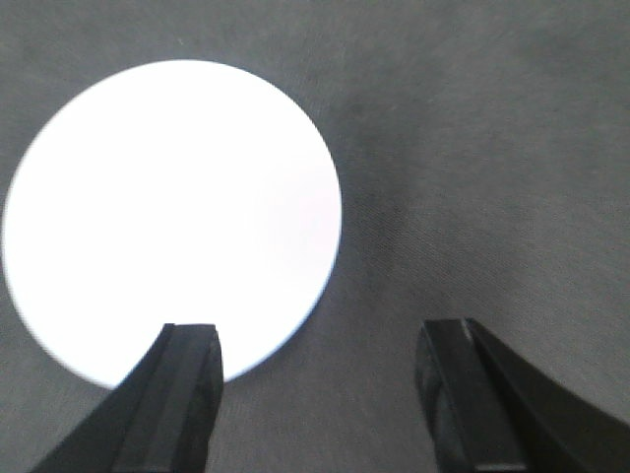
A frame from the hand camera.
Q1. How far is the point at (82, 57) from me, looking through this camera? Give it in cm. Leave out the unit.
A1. 31.6

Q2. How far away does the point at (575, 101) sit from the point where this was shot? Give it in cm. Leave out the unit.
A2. 30.4

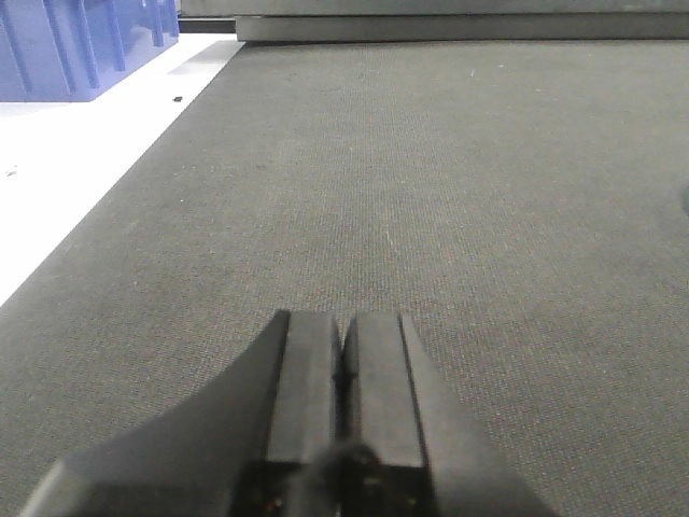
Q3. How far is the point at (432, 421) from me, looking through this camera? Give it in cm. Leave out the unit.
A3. 7.8

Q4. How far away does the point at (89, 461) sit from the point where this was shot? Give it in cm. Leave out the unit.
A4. 6.3

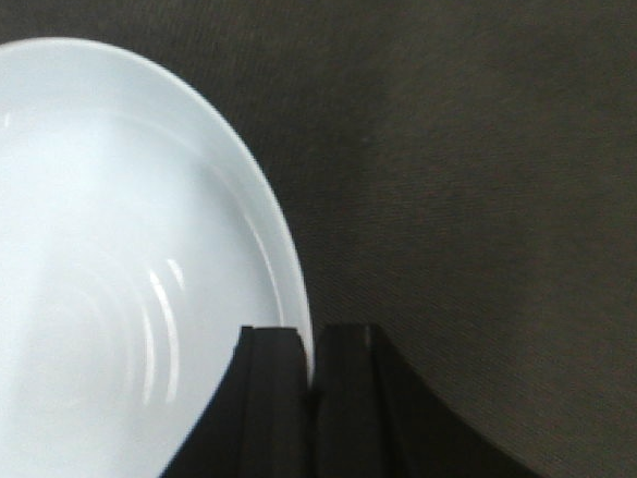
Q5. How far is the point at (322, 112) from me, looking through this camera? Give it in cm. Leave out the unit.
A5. 22.5

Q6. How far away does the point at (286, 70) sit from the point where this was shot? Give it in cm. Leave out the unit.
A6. 22.6

